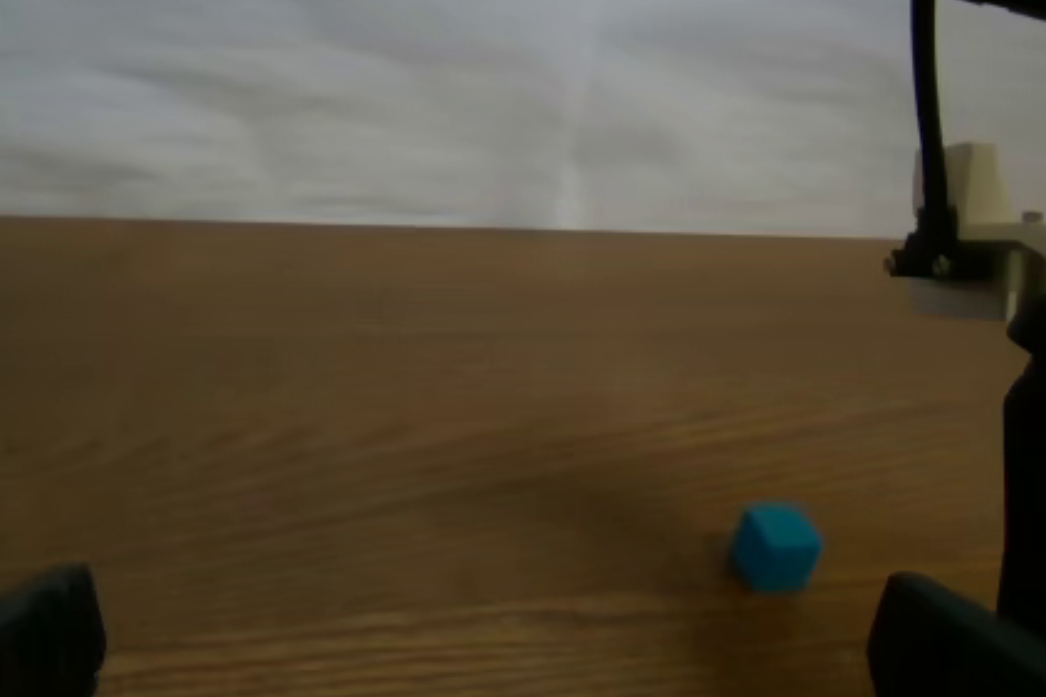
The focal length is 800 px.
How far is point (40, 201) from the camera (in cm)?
58.0
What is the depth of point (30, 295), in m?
0.487
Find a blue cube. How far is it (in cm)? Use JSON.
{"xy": [777, 544], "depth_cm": 34.5}
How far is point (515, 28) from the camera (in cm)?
59.4
